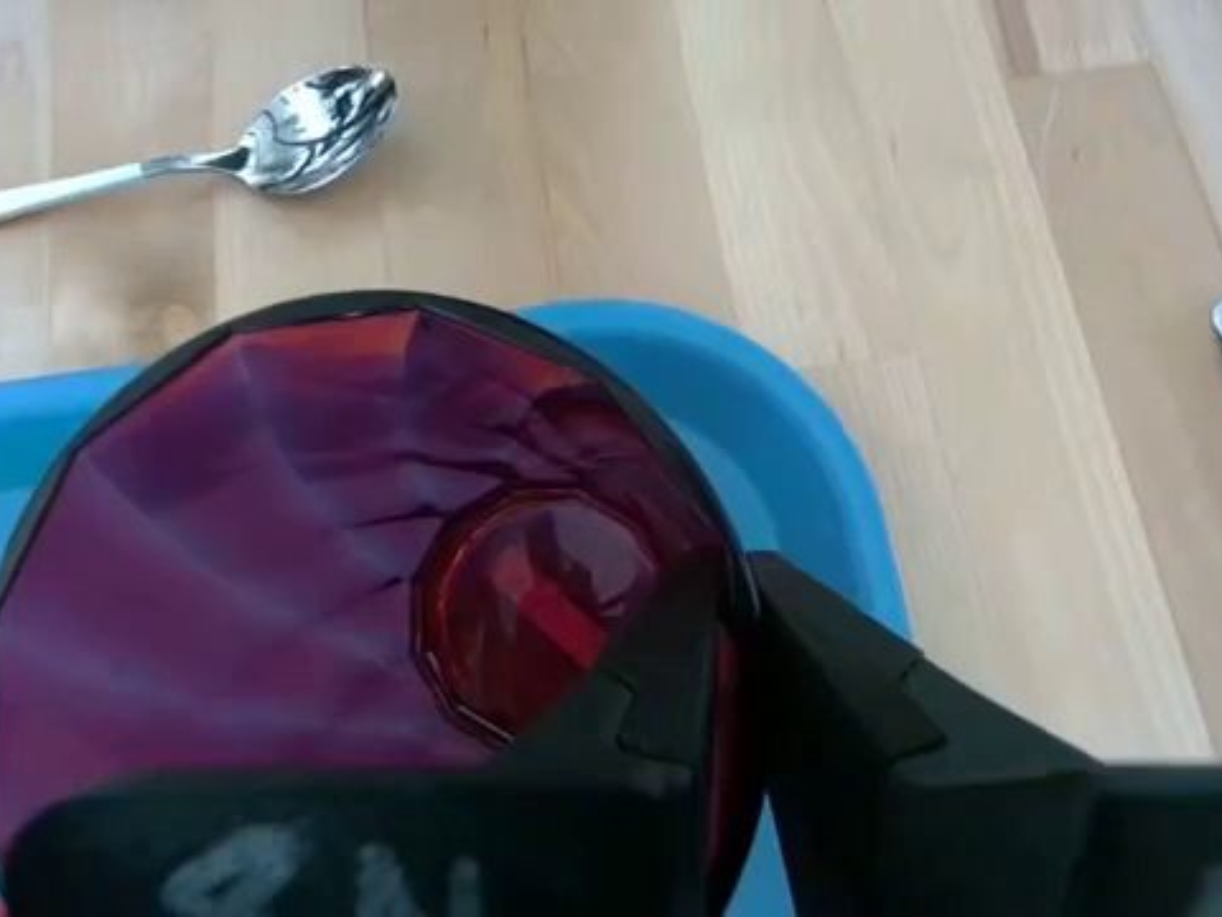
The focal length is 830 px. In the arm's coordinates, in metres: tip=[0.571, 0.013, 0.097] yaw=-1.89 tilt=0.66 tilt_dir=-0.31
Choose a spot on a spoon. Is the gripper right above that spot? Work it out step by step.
Spoon: at (314, 131)
Where the gripper would land: (682, 655)
Gap right in the picture ~ -0.098 m
Gap up in the picture ~ 0.133 m
Picture right, in the arm's axes = (cos(yaw), sin(yaw)) = (cos(-1.89), sin(-1.89)) = (-0.314, -0.949)
Picture up, in the arm's axes = (-sin(yaw), cos(yaw)) = (0.949, -0.314)
Move = gap right * picture right + gap up * picture up = -0.098 * (-0.314, -0.949) + 0.133 * (0.949, -0.314) = (0.157, 0.051) m
Target = tip + move = (0.571, 0.013) + (0.157, 0.051) = (0.728, 0.064) m
Length of the move = sqrt(0.157**2 + 0.051**2) = 0.165 m
Lined up (within 0.02 m)? 0.165 >= 0.02, so no
